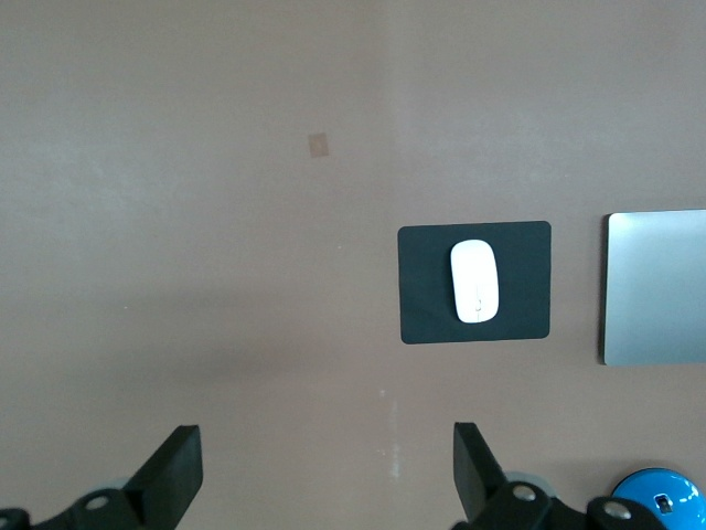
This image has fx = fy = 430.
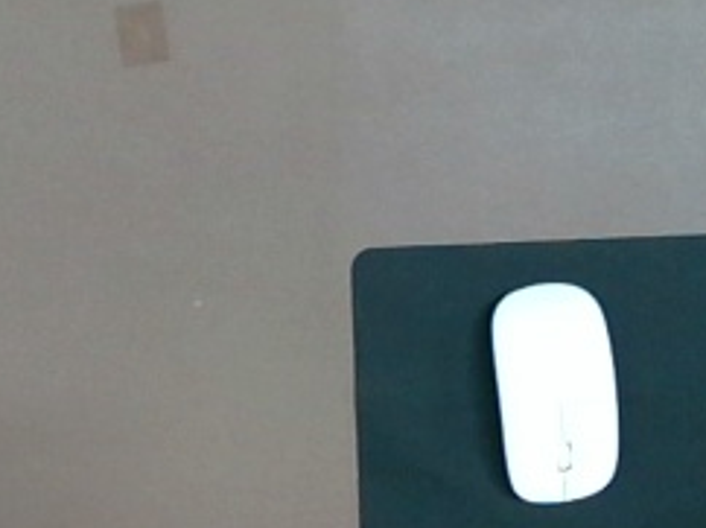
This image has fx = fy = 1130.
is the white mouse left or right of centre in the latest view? Right
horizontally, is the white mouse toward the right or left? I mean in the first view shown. Right
